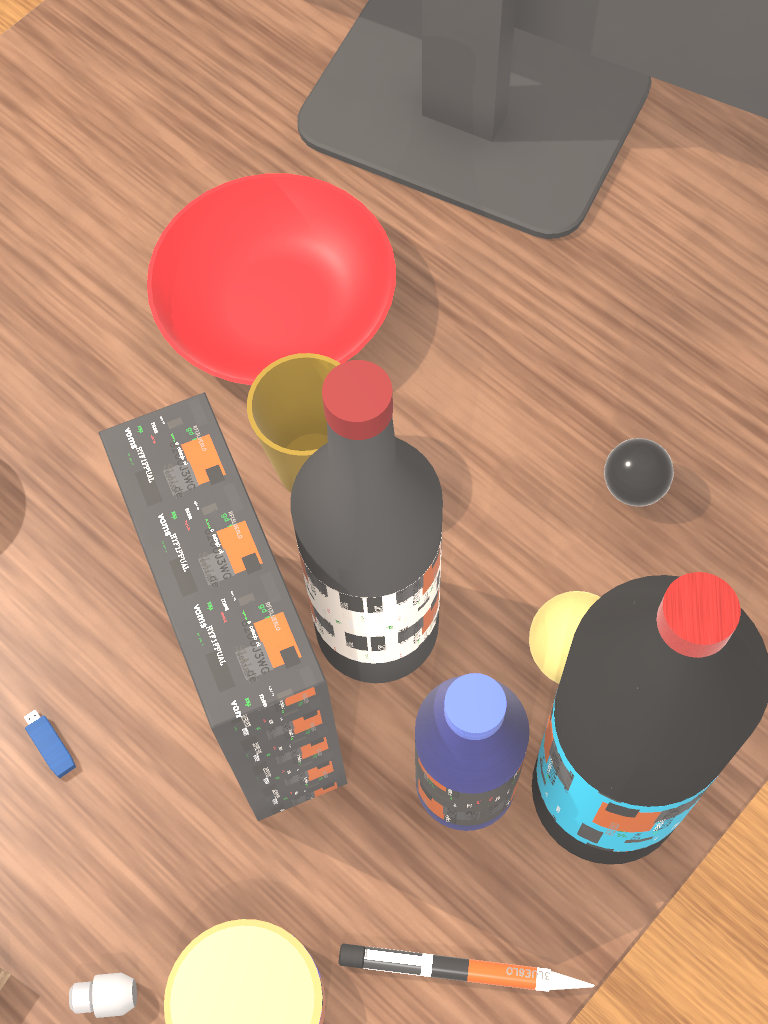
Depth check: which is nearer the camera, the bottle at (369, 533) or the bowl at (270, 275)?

bottle

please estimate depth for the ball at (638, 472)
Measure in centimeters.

88.3

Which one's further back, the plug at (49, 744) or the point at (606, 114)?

point at (606, 114)

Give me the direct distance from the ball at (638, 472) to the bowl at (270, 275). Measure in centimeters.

29.0

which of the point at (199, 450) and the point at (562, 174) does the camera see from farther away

point at (562, 174)

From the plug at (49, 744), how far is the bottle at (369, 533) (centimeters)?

28.6

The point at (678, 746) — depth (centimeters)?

60.8

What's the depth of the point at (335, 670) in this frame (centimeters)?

87.9

